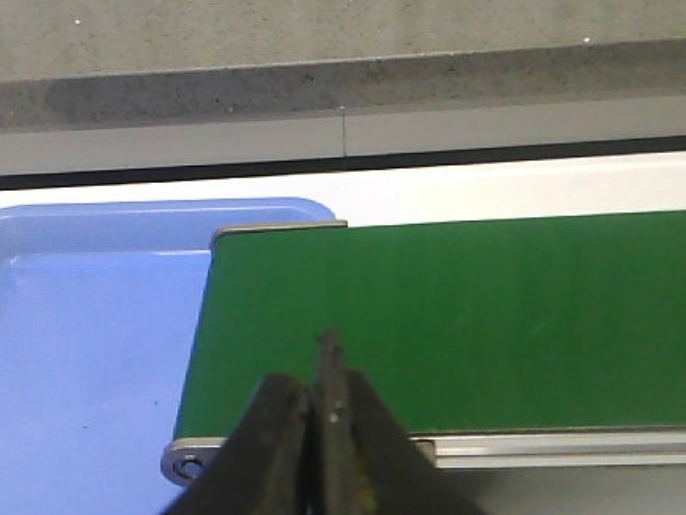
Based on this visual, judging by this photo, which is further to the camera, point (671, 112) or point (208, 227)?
point (671, 112)

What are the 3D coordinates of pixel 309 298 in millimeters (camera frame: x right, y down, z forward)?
(-18, 21, 399)

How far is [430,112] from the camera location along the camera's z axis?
0.594 m

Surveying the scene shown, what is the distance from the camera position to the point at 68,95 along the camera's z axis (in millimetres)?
581

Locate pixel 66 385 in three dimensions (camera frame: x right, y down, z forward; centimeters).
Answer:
(-16.1, 7.4, 44.6)

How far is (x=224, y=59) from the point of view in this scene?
57.9 centimetres

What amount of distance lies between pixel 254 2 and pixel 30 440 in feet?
1.374

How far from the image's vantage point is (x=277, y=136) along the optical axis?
60.7 centimetres

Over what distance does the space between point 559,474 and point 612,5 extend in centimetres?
39.5

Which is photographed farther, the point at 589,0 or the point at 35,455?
the point at 589,0

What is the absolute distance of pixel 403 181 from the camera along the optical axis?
60.7cm

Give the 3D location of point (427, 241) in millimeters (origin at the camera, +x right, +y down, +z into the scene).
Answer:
(47, -9, 432)

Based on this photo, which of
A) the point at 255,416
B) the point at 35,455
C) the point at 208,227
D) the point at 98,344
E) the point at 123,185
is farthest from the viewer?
the point at 123,185

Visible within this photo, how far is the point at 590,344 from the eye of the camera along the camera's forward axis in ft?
1.188

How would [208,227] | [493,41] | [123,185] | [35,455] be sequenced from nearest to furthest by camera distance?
[35,455]
[208,227]
[493,41]
[123,185]

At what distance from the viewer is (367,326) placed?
1.246 feet

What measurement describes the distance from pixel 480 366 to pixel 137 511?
181mm

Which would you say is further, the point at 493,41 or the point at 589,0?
the point at 589,0

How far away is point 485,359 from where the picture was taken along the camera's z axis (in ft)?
1.174

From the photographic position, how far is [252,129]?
0.604 metres

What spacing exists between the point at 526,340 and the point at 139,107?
0.364m

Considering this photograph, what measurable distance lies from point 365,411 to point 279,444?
0.044 ft
